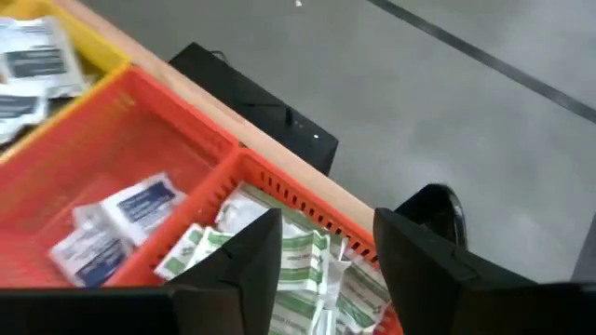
To tow the wipe packet near (170,268) closer to the centre of the photo, which side of it should the rope be tied to, left or right?
A: right
B: left
Answer:
A
Moving the wipe packet near (170,268) which way, left or right, would make it more off-centre in the picture?
A: left
B: right
Answer:
A
